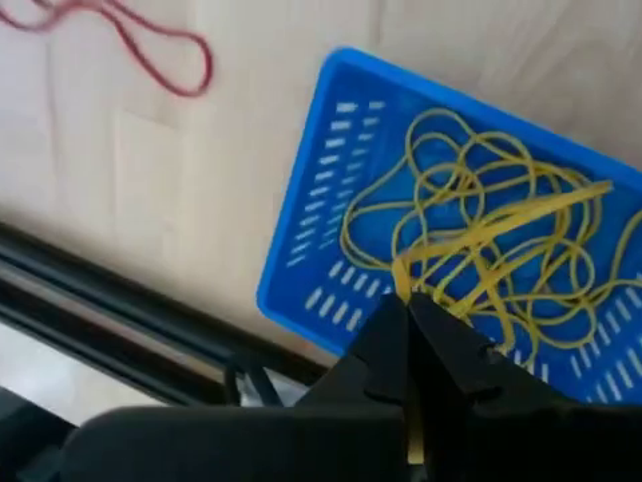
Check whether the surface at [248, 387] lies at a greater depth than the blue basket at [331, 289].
yes
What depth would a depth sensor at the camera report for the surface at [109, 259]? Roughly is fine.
30 cm
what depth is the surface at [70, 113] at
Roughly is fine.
27 cm
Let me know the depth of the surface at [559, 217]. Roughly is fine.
17 cm
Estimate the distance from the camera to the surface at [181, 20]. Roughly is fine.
22 cm
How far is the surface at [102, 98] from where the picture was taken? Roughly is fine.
25 cm
